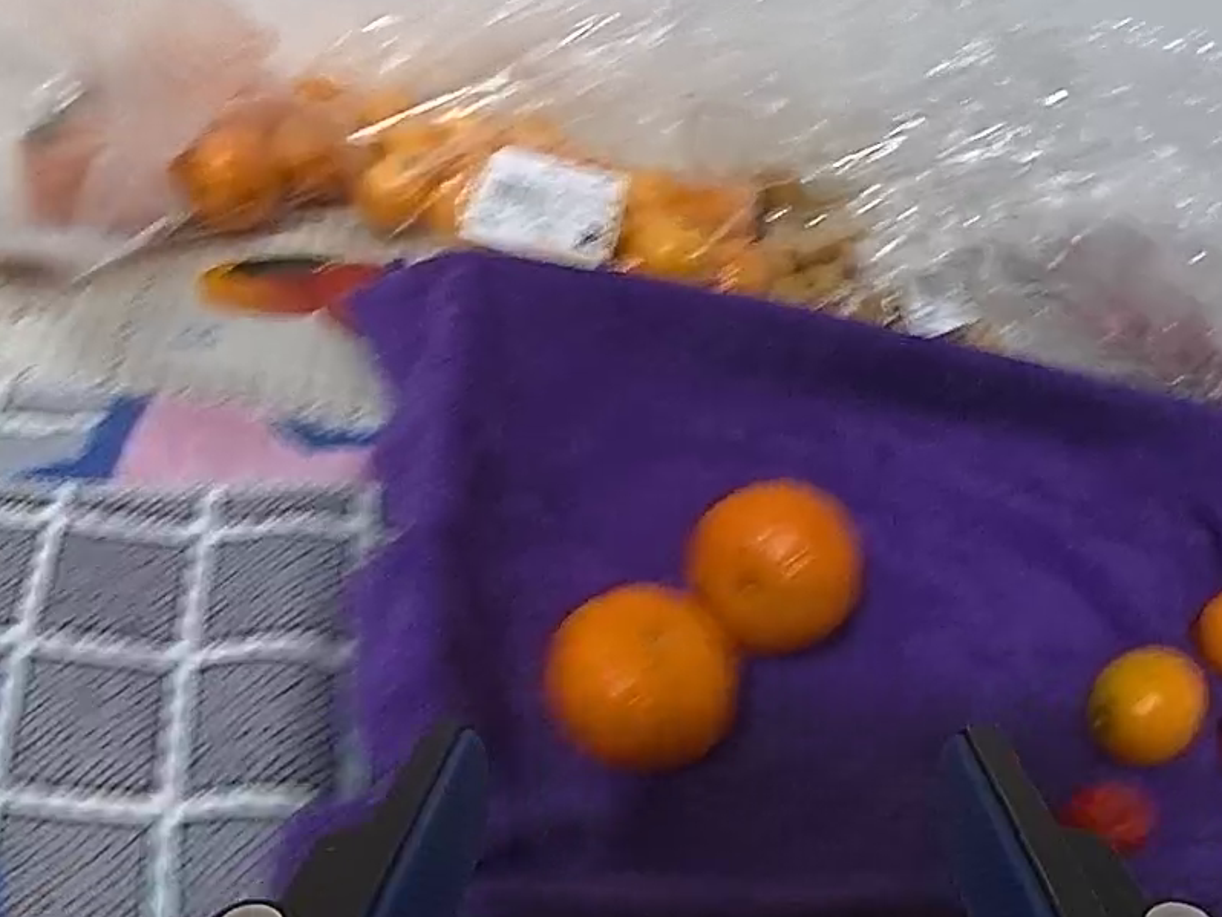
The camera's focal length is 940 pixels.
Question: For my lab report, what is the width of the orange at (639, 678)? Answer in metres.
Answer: 0.041 m

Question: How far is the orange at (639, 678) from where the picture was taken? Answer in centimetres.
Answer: 18.8 cm

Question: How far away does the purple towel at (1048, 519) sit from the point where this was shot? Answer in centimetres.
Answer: 31.6 cm

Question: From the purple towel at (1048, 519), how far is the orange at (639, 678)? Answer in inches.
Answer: 7.3 in

